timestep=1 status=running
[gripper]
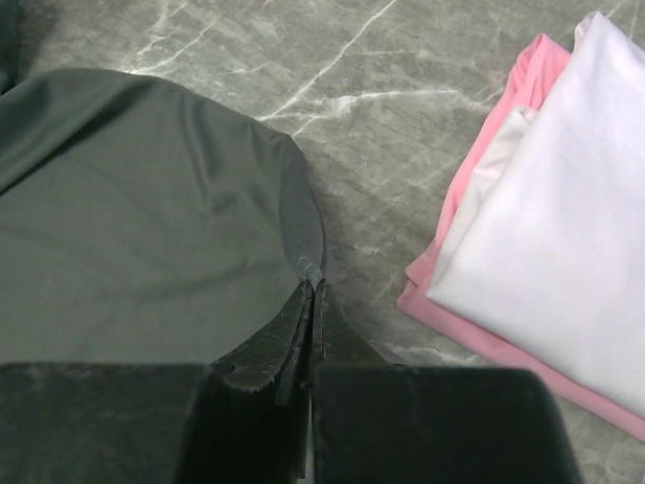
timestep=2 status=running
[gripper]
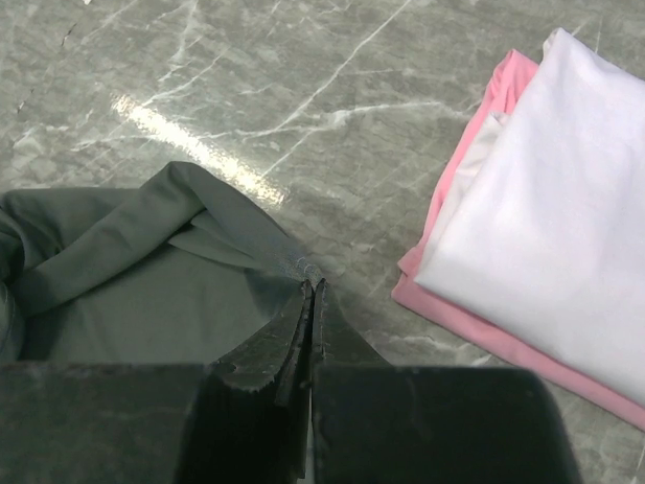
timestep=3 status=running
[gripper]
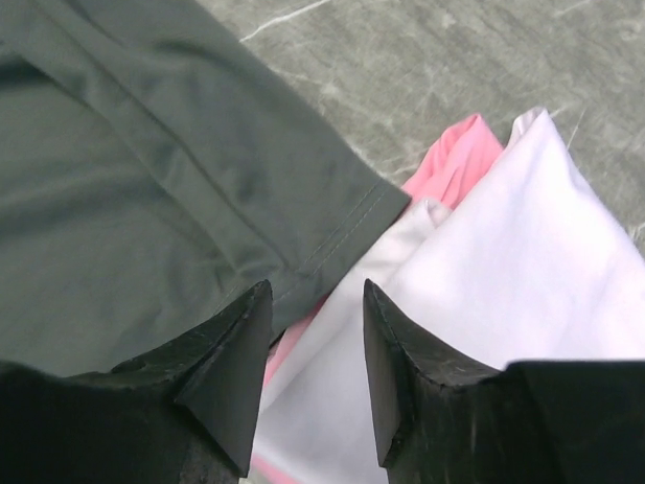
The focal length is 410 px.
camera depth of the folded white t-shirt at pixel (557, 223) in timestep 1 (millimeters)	238
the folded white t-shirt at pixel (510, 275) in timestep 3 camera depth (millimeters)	194
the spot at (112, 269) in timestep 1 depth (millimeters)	289
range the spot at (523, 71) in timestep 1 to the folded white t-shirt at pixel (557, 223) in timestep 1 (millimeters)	112
